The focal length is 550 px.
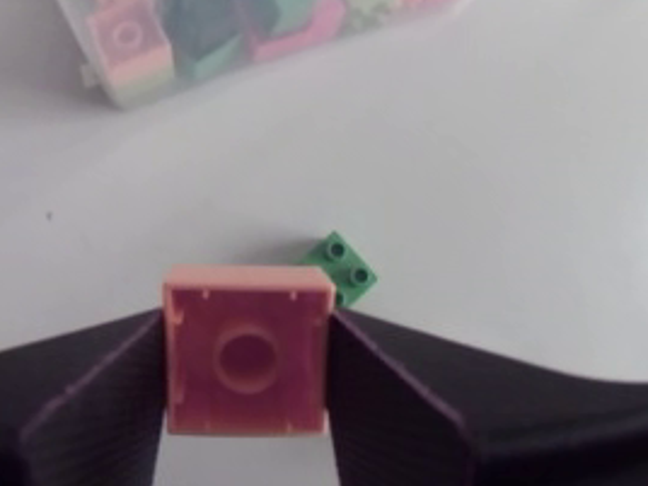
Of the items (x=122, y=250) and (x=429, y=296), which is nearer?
(x=122, y=250)

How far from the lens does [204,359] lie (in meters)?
0.10

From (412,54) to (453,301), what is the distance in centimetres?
14.5

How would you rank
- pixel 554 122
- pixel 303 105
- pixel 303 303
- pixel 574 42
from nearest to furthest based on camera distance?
pixel 303 303
pixel 303 105
pixel 554 122
pixel 574 42

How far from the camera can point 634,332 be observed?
0.31 m

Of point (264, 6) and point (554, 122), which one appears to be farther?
point (554, 122)

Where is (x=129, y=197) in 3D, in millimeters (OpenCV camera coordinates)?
(-95, -22, 256)

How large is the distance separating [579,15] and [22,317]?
414 mm

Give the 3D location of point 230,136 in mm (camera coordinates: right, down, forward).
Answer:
(-47, -54, 274)

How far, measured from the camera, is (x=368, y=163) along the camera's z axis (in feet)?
0.95

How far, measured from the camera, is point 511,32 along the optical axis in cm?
33.4

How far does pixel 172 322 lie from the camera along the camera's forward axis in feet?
0.32

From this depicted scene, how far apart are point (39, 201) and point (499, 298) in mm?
246

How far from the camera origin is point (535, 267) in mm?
300

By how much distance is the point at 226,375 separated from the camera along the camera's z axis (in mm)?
102

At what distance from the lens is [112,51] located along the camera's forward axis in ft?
0.65

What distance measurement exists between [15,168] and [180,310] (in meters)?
0.20

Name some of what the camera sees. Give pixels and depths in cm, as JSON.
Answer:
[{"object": "red duplo brick", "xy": [247, 342], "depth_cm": 10.1}]
